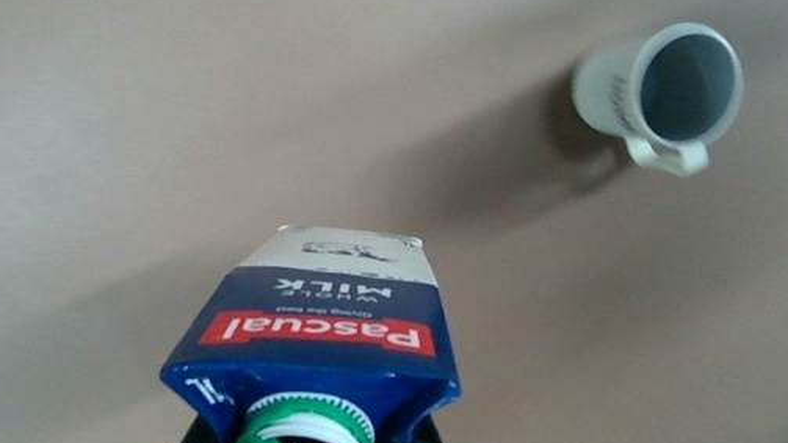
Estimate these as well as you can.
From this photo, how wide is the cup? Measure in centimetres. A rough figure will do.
10 centimetres

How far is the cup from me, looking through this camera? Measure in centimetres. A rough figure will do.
50 centimetres

